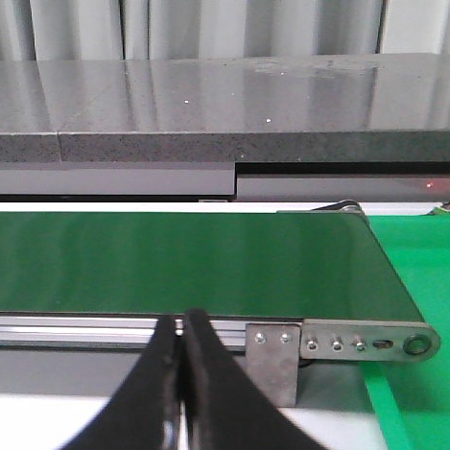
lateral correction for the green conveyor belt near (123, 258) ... left
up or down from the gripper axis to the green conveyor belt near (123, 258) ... down
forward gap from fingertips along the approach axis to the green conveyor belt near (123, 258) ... 232 mm
